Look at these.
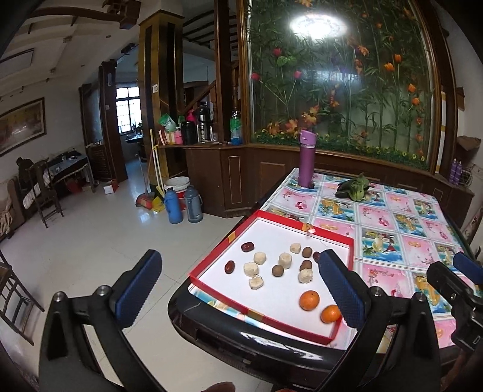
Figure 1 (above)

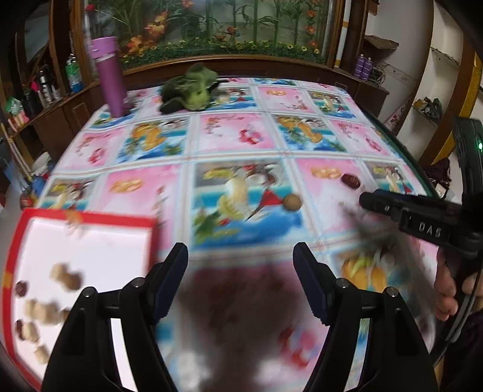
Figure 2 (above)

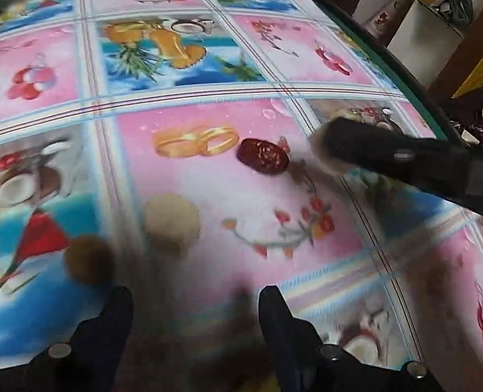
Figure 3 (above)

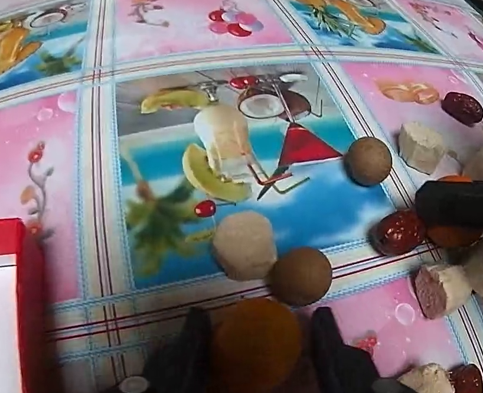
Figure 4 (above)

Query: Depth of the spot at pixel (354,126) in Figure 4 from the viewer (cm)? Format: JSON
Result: {"value_cm": 19.2}
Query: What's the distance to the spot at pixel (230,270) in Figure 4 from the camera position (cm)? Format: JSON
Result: {"value_cm": 13.0}
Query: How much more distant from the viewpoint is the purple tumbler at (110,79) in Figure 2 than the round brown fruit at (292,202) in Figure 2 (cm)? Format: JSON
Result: {"value_cm": 7.8}
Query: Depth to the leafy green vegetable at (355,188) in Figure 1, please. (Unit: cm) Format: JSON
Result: {"value_cm": 54.8}
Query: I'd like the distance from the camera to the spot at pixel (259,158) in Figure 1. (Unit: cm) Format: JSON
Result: {"value_cm": 159.5}
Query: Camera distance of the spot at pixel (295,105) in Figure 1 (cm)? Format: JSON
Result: {"value_cm": 133.8}
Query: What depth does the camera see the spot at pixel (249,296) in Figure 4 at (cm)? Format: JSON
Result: {"value_cm": 13.2}
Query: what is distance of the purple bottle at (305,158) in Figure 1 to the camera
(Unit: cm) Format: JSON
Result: {"value_cm": 65.1}
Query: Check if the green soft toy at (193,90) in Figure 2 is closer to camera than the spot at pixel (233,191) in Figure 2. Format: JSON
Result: {"value": false}
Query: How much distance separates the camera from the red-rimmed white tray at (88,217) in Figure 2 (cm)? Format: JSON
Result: {"value_cm": 15.9}
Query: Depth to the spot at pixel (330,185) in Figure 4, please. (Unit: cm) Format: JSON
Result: {"value_cm": 16.6}
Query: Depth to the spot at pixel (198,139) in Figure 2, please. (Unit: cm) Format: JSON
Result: {"value_cm": 28.5}
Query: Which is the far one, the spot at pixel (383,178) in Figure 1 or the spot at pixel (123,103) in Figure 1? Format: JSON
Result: {"value": "spot at pixel (123,103) in Figure 1"}
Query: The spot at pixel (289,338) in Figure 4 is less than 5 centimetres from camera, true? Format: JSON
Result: {"value": false}
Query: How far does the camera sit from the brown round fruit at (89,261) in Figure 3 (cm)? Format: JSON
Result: {"value_cm": 11.1}
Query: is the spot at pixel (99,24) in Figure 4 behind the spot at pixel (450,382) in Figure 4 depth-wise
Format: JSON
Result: {"value": true}
